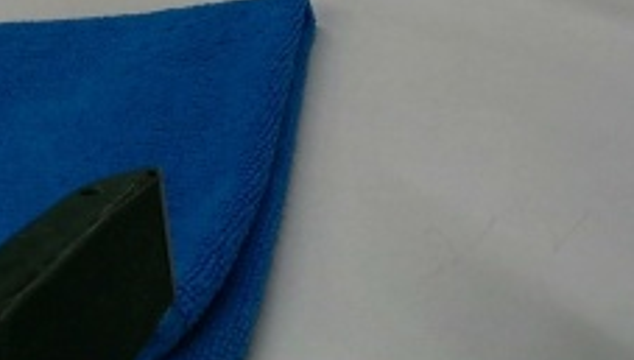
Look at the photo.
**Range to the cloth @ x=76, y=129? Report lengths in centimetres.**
Its depth is about 23.0 cm.

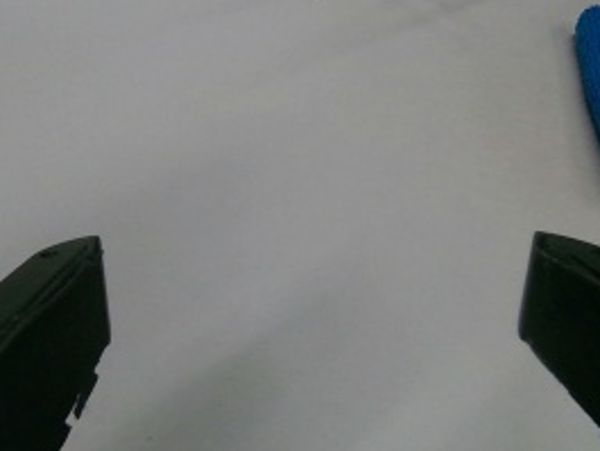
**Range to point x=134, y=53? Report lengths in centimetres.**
Its depth is about 23.1 cm.

